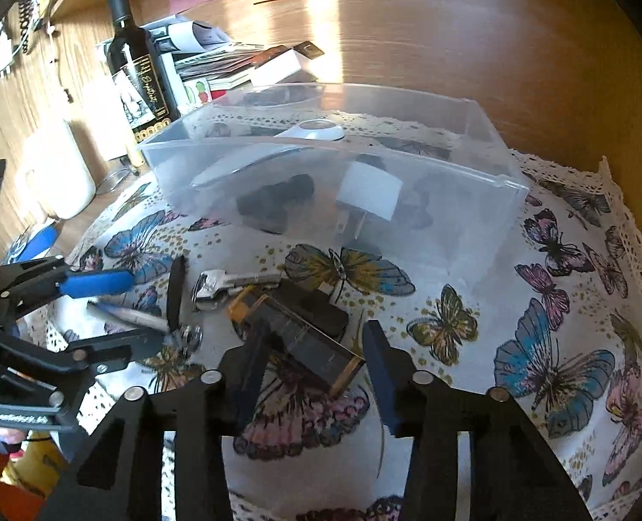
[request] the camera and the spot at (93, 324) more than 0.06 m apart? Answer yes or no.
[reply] yes
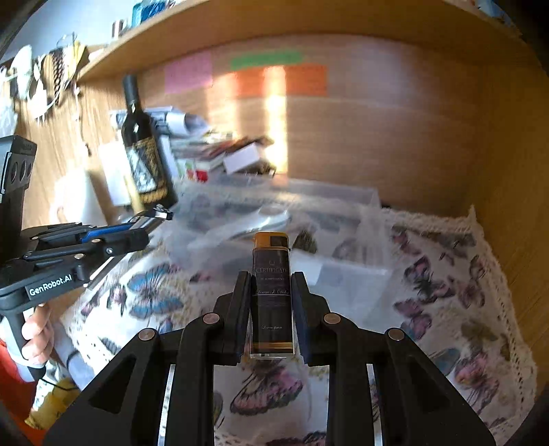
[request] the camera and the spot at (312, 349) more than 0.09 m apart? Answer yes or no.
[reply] no
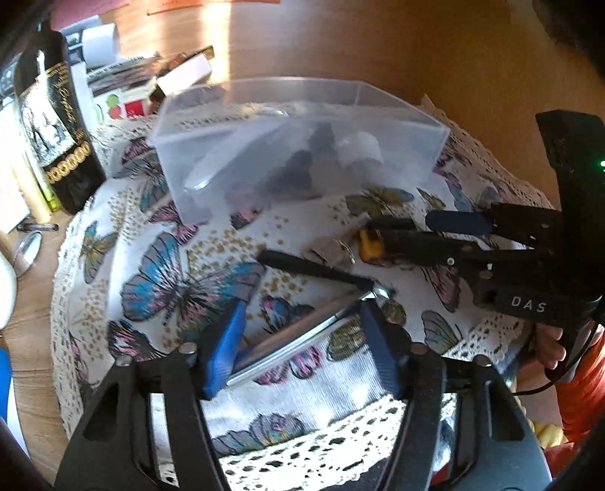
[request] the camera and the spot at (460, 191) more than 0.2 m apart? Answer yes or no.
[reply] yes
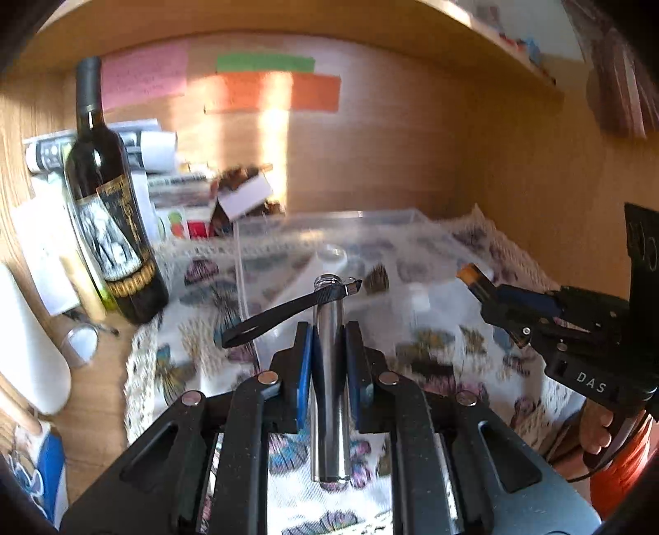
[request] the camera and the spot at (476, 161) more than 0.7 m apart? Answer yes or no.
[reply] no
